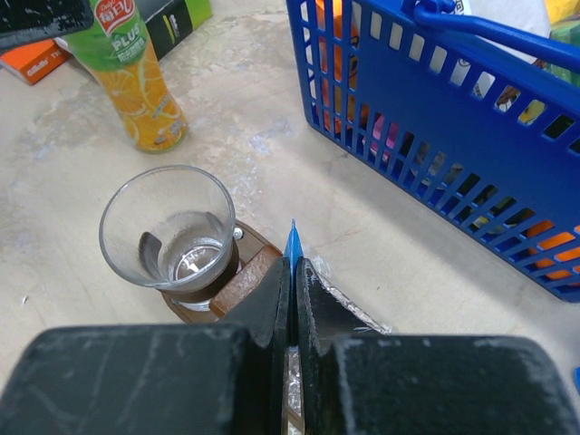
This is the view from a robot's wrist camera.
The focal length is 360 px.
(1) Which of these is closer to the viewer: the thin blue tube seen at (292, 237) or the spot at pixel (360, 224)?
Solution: the thin blue tube seen at (292, 237)
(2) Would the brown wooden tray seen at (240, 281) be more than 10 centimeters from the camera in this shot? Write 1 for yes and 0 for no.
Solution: 1
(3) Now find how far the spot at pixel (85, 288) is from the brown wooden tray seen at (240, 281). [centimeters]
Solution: 19.7 centimeters
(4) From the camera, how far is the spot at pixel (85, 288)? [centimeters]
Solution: 33.8 centimeters
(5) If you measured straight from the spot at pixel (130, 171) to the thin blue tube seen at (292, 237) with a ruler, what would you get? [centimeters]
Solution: 31.7 centimeters
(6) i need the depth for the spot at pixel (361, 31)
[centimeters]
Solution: 25.0 centimeters
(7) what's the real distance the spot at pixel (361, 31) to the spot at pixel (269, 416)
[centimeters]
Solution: 25.8 centimeters
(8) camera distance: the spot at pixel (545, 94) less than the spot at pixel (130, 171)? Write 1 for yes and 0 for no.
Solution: 1
